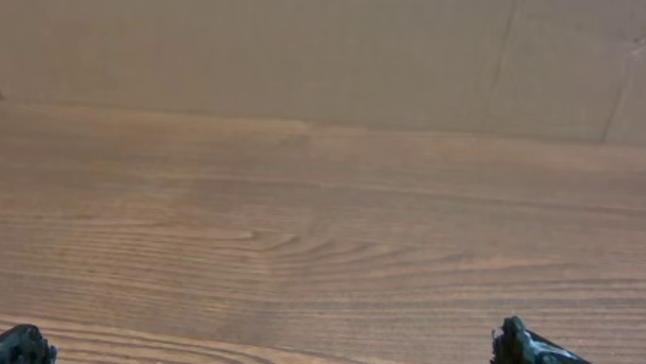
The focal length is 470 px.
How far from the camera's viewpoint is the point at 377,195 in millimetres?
473

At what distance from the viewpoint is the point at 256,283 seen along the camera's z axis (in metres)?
0.350

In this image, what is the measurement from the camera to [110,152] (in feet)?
1.700

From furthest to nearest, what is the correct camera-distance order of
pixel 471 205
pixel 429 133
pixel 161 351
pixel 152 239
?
pixel 429 133 > pixel 471 205 > pixel 152 239 > pixel 161 351

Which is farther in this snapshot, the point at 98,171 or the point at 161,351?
the point at 98,171

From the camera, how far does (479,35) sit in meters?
0.566

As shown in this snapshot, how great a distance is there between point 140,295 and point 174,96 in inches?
14.12

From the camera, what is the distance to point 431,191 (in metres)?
0.486

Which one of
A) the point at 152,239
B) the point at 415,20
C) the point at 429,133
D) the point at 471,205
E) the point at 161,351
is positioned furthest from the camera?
the point at 429,133

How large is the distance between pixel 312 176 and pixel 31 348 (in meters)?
0.417

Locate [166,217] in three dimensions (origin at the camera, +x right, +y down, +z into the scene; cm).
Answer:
(-14.2, 3.2, 41.6)

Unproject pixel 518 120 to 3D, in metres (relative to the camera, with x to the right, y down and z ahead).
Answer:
(0.242, -0.077, 0.611)

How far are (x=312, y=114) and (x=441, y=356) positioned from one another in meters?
0.383

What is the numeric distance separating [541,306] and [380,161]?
9.32 inches

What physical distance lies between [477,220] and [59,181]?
411 mm

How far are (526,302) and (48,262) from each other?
36.6 cm

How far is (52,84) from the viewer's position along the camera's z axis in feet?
2.034

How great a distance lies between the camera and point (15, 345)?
3.13 inches

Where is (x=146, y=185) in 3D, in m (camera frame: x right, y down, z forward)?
(-0.179, 0.004, 0.461)

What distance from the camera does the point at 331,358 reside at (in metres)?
0.297

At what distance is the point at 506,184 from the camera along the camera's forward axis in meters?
0.510

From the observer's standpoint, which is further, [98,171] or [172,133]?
[172,133]

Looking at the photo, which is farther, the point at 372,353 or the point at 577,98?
the point at 577,98
